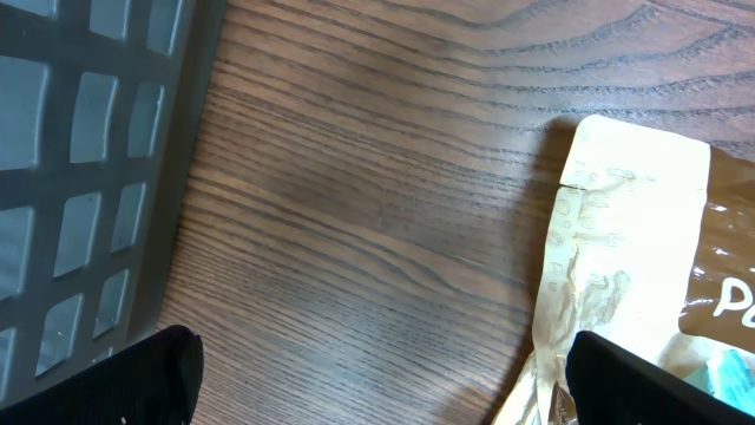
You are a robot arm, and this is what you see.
I'm aiming for the tan snack bag seen at (x=649, y=279): left or right from here?
Answer: right
How far ahead of your fingertips is the tan snack bag seen at (x=649, y=279), counting only the way the gripper faces? Report lengths in inches. Roughly is fine. Leave out the unit.
Answer: 1
